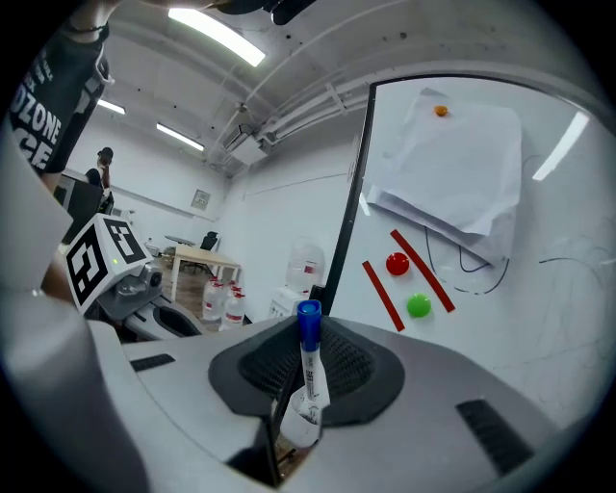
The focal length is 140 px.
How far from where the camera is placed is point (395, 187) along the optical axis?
0.184 metres

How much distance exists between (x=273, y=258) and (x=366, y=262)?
1.742m

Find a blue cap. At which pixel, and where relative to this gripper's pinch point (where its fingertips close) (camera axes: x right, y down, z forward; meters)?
[309, 329], offset (0.006, 0.011, -0.007)

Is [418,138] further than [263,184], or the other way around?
[263,184]

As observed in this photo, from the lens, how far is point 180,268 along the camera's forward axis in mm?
2970

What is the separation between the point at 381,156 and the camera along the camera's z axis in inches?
8.57

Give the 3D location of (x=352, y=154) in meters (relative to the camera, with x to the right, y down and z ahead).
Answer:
(0.470, -1.018, 1.456)

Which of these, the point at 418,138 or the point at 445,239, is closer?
the point at 445,239

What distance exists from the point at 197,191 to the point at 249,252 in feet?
10.323

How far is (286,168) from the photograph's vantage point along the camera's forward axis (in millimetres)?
2223

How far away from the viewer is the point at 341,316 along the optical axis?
0.205m

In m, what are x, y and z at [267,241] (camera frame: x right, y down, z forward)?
(-0.634, -0.048, 2.042)

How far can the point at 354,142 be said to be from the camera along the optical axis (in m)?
1.476

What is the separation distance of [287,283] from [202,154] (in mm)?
4487

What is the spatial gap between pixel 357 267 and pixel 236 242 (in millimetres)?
2977

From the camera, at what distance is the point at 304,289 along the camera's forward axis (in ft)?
4.156

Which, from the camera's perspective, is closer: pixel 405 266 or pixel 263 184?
pixel 405 266

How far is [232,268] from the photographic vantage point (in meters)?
2.315
